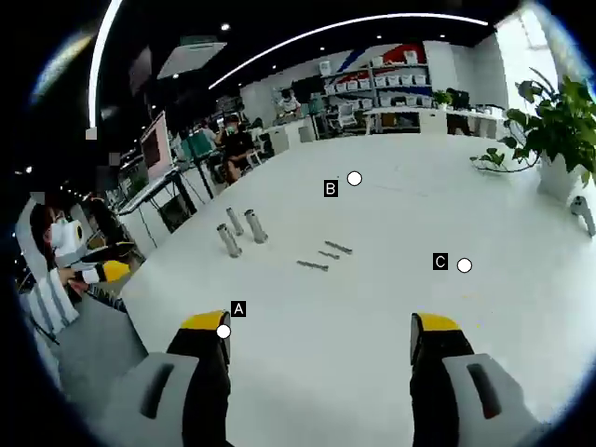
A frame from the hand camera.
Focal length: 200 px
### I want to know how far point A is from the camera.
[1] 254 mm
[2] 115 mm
[2]

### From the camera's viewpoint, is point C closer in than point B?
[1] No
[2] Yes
[2]

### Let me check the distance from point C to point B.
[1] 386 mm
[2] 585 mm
[1]

